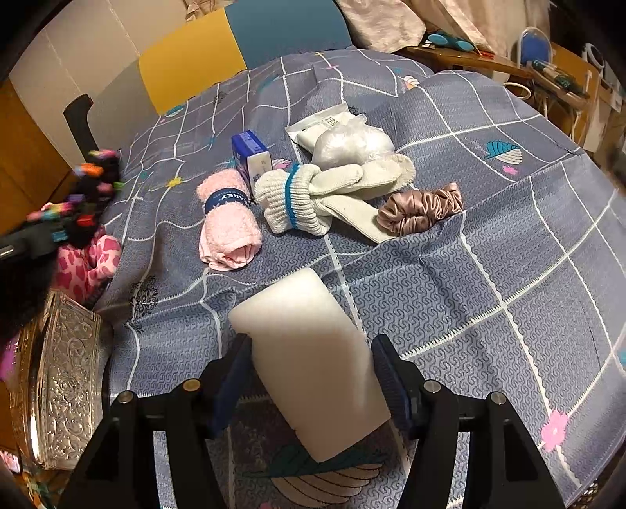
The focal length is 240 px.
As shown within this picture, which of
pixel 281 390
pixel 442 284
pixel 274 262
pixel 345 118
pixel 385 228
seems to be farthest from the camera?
pixel 345 118

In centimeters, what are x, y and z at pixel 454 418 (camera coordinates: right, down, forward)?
(4.5, 4.5, 5.6)

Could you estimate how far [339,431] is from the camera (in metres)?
0.099

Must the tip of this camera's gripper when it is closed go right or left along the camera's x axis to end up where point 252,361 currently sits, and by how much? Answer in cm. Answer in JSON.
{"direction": "left", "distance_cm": 3.1}

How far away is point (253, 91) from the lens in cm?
41.5

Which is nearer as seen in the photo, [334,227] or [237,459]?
[237,459]

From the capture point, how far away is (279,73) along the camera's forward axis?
1.206 ft

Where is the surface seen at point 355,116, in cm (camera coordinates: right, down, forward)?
(5.1, -17.9, 22.9)

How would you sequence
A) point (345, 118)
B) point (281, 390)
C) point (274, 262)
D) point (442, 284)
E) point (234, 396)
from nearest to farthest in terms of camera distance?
1. point (234, 396)
2. point (281, 390)
3. point (442, 284)
4. point (274, 262)
5. point (345, 118)

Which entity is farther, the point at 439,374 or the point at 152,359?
the point at 152,359

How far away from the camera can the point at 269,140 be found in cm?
28.5

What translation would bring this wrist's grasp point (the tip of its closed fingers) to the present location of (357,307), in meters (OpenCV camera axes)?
(0.029, -0.015, 0.026)

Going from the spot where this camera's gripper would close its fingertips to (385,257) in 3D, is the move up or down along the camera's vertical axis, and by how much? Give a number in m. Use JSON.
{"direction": "up", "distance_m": 0.048}

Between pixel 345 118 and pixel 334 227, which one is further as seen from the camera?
pixel 345 118

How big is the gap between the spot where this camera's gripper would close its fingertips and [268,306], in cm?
3.1

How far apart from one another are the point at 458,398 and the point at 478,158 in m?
0.253

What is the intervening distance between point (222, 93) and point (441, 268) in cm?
71.0

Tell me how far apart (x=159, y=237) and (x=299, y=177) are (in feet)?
0.636

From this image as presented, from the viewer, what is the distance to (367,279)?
6.42 inches

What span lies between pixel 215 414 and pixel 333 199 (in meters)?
0.152

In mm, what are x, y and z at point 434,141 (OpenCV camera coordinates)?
(137, -146, 211)

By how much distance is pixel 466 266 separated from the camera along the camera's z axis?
14.8cm

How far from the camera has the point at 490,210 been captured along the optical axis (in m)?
0.149

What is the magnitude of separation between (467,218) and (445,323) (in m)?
0.080

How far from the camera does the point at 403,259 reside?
16.0 centimetres

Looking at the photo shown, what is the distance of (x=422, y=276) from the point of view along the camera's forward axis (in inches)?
6.04

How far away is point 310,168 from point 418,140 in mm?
140
